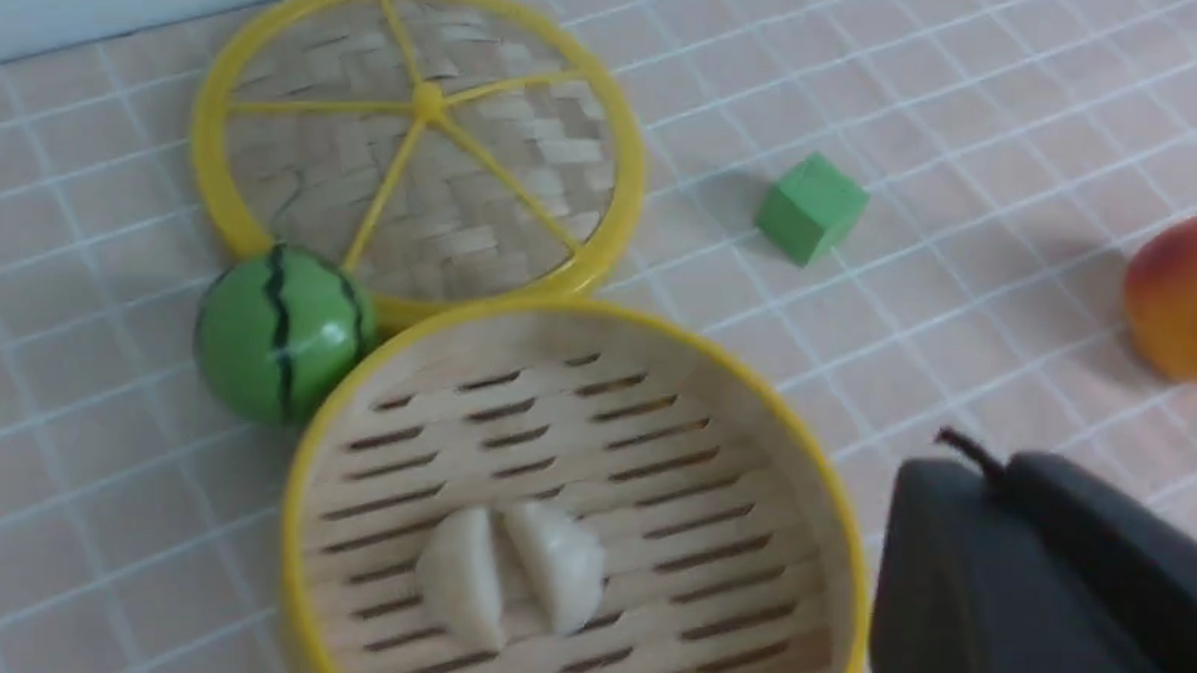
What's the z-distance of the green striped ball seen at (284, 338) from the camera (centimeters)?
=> 55.4 cm or so.
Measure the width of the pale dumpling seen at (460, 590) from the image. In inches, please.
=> 1.2 in
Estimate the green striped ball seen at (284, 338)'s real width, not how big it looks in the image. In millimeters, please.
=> About 71 mm across.
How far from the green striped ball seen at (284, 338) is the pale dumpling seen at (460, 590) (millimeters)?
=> Just about 121 mm.
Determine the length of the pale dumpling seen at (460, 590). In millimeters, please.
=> around 49 mm
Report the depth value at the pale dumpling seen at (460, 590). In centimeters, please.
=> It's about 53.3 cm away.
